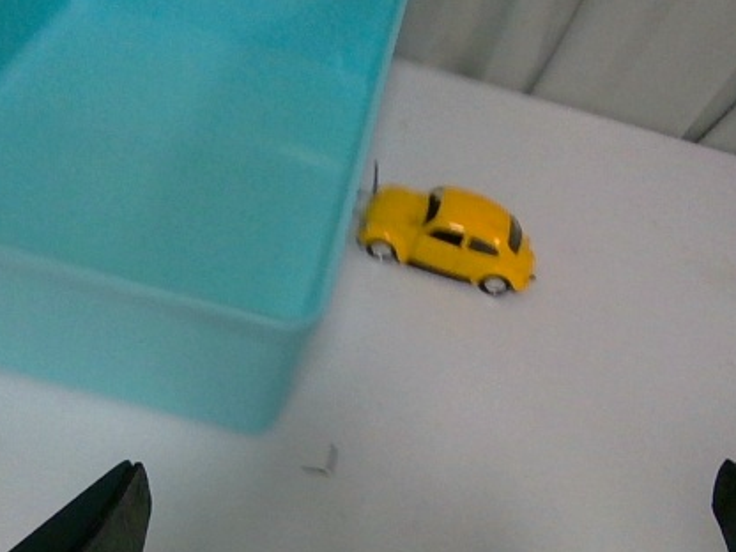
Is the yellow beetle toy @ (446, 237) rightward of where the gripper currently is?
yes

How much further along its pointing direction must the tool tip go to reach the level of the yellow beetle toy @ (446, 237)? Answer in a sentence.
I'd say 289 mm.

